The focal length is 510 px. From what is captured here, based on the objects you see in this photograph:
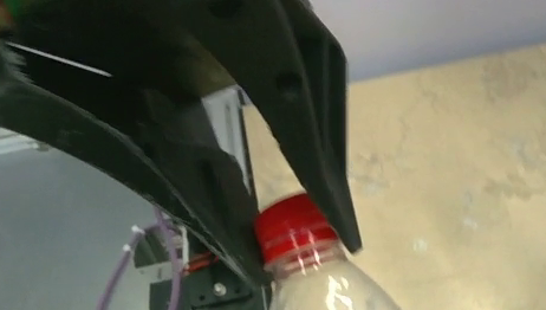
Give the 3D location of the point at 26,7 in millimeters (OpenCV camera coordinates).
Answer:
(-57, -34, 128)

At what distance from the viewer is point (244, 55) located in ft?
0.464

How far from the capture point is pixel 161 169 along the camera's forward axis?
0.158 metres

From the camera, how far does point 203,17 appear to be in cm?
13.2

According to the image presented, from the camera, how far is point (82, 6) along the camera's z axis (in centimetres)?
13.3

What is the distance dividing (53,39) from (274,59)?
2.20 inches

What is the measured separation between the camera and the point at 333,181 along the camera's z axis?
171 mm

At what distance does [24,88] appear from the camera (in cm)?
13.7

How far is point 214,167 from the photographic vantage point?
184mm

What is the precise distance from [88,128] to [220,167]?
54 mm

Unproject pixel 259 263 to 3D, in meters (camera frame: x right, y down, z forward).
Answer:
(-0.004, 0.039, 0.182)

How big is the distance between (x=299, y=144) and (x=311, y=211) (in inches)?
1.15

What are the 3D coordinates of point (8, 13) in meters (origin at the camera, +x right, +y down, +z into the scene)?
(-0.061, -0.033, 0.129)

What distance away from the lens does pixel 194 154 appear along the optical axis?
0.175 metres

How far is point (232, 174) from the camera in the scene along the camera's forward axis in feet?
0.631

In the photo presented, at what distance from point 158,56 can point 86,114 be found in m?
0.026

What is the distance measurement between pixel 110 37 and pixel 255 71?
0.127 feet
